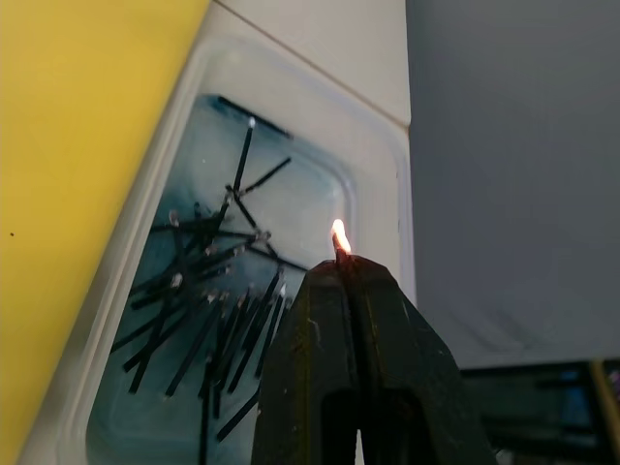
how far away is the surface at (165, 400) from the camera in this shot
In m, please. 0.164 meters from the camera.
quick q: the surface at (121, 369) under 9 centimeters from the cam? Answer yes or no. No.
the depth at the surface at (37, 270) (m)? 0.140 meters or so.
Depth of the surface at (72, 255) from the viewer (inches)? Roughly 5.8 inches.
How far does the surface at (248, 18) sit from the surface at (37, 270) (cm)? roughly 22.7 centimeters
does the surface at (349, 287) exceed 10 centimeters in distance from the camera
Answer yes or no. No.
